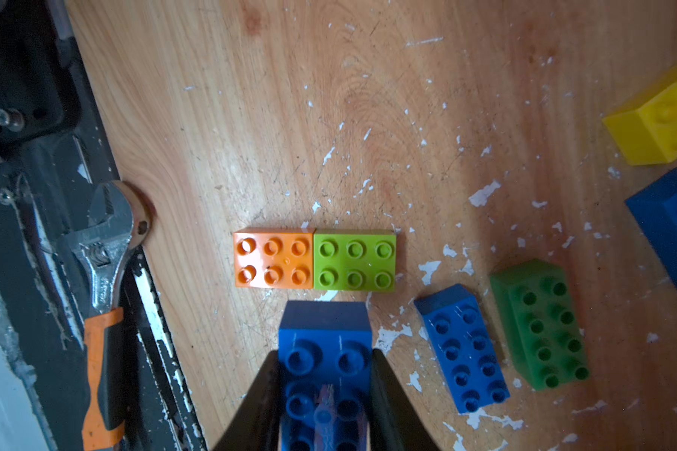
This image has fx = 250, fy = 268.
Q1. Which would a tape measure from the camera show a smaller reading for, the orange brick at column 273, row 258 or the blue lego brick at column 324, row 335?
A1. the blue lego brick

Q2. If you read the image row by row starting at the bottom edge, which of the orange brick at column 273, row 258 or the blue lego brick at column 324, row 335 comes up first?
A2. the blue lego brick

